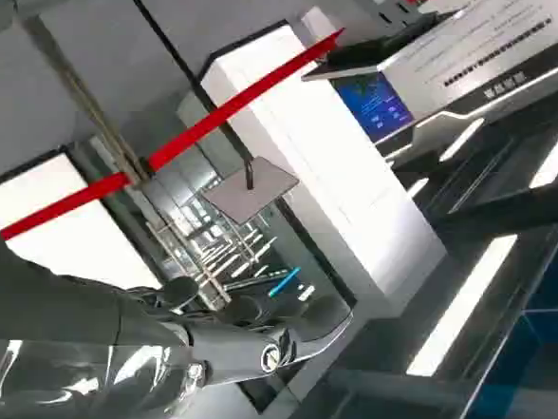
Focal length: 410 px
For the spot at pixel (8, 76) versus the spot at pixel (461, 231), the deeper object is the spot at pixel (461, 231).
Looking through the camera, the spot at pixel (204, 49) is about 3.20m away.
The image puts the spot at pixel (300, 204) at a depth of 3.63m.
Going straight from the spot at pixel (461, 231) to the spot at pixel (311, 390) covers 1.98m.
By my estimate, the spot at pixel (360, 164) is 3.75m from the camera.
The spot at pixel (311, 390) lies at roughly 3.21m from the camera.
The depth of the spot at pixel (461, 224) is 3.97m.
